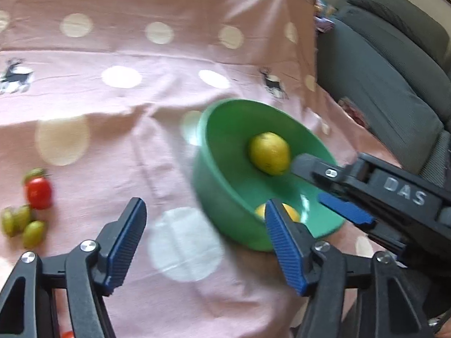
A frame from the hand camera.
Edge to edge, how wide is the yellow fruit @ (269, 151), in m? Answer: 0.059 m
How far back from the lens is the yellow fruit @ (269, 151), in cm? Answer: 29.2 cm
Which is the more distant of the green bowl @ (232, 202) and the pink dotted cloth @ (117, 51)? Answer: The pink dotted cloth
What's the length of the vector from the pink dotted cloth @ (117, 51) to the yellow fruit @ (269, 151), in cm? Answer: 35.4 cm
